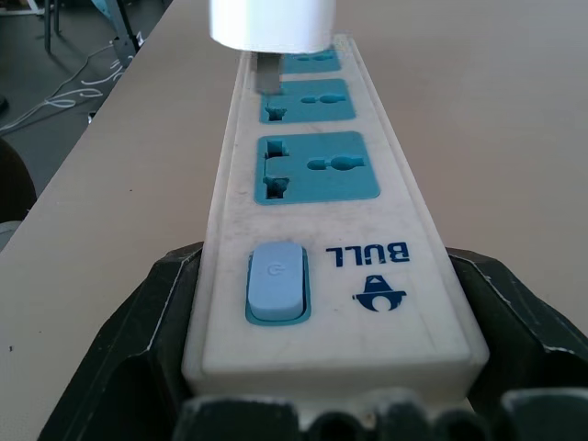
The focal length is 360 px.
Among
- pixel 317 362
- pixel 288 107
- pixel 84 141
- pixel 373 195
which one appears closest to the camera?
pixel 317 362

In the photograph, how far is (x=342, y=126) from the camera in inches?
4.66

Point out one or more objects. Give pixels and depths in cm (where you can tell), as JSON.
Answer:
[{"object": "charger", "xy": [271, 20]}, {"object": "power strip", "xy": [317, 175], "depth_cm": 10.0}]

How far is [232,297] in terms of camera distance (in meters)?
0.07

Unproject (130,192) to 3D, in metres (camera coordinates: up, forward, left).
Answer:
(0.015, 0.189, 0.083)

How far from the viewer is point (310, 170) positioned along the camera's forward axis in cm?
10.2

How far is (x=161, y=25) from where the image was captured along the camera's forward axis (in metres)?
0.36

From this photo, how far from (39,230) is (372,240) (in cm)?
16.5

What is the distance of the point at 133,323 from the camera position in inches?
2.44

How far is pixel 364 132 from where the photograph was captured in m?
0.12

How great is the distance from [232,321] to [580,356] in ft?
0.19

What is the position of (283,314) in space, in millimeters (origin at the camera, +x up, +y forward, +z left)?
(-18, 70, 1)

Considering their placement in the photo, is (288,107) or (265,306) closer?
(265,306)

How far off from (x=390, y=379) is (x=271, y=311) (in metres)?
0.03

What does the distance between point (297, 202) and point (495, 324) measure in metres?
0.05

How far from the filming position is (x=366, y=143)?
11.1 centimetres

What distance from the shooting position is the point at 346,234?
0.274 feet
